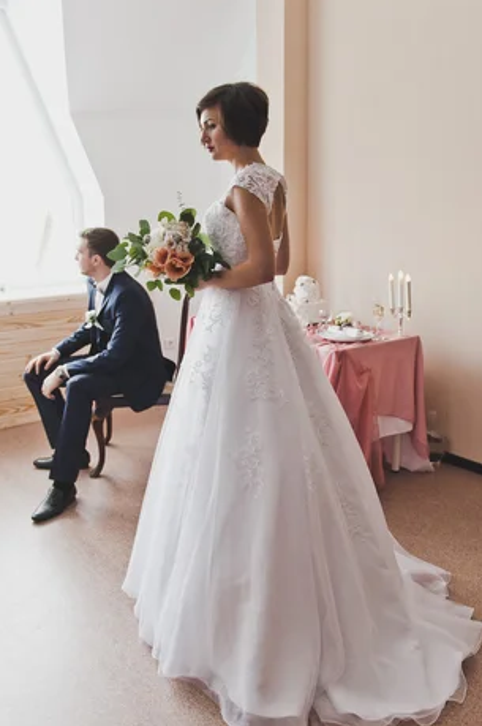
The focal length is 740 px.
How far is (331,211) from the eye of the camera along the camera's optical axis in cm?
438

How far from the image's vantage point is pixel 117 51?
179 inches

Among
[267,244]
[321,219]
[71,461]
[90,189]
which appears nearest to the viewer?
[267,244]

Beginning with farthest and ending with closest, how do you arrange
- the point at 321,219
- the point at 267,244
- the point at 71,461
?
the point at 321,219
the point at 71,461
the point at 267,244

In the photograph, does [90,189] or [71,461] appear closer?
[71,461]

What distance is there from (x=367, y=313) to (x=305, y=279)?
548 millimetres

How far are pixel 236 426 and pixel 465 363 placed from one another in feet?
6.70

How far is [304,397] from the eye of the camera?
2.23m

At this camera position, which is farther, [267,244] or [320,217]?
[320,217]

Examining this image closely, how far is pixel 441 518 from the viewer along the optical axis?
329 cm

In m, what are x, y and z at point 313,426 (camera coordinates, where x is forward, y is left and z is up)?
(2.24, -0.22, -0.19)

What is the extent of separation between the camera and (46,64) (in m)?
4.87

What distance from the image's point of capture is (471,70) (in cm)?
351

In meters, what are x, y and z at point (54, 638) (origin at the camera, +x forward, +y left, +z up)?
(2.44, 0.61, -0.90)

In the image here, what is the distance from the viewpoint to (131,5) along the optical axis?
4310mm

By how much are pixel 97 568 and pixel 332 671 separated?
46.3 inches

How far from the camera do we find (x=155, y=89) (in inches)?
188

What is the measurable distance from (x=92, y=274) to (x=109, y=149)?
5.42ft

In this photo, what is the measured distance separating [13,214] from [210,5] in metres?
2.01

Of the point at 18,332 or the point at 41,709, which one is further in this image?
the point at 18,332

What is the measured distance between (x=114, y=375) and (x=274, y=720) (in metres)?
1.94

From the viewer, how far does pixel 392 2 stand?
3.82 metres

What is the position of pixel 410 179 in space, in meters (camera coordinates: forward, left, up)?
(3.90, -0.90, 0.98)
